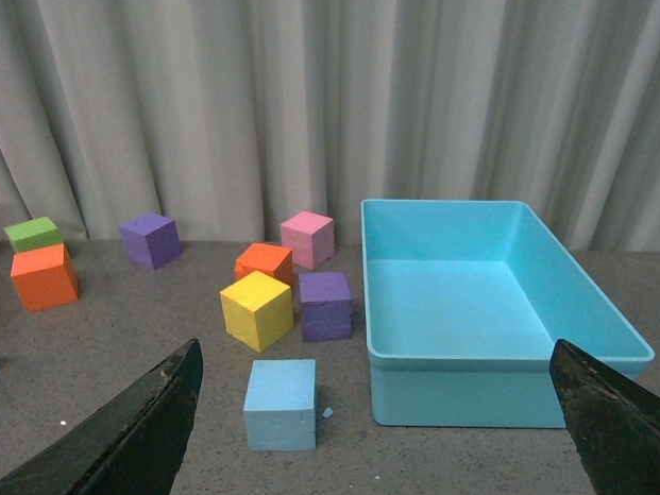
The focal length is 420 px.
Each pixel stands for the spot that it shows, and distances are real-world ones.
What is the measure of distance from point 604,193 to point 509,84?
0.24 m

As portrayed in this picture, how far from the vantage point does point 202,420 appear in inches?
16.22

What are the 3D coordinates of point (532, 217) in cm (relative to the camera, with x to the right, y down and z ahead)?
(28.0, -4.2, 58.0)

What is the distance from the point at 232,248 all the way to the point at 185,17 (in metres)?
0.34

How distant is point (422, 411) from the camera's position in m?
0.38

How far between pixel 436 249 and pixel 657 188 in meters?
0.37

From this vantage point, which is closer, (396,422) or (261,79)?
(396,422)

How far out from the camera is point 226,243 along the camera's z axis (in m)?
0.72

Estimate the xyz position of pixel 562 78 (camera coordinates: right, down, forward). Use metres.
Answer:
(0.334, -0.243, 0.603)

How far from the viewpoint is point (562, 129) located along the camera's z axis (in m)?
0.64

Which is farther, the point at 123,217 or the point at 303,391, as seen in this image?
the point at 123,217

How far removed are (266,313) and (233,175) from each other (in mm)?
280

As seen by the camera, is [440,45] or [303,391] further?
[440,45]

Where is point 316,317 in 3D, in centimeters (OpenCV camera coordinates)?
(-1.6, 8.0, 48.8)

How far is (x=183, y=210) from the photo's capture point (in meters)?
0.72

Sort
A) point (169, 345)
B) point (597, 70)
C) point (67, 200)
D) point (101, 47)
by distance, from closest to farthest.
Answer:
point (169, 345) → point (101, 47) → point (597, 70) → point (67, 200)

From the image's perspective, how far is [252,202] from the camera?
705mm

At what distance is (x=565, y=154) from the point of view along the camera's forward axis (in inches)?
26.54

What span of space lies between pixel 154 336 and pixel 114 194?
0.910 feet

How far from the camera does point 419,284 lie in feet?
2.00

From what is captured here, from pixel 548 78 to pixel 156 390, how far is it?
0.71 m

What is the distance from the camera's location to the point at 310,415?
356 millimetres

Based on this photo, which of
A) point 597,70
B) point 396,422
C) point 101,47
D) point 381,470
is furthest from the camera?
point 597,70
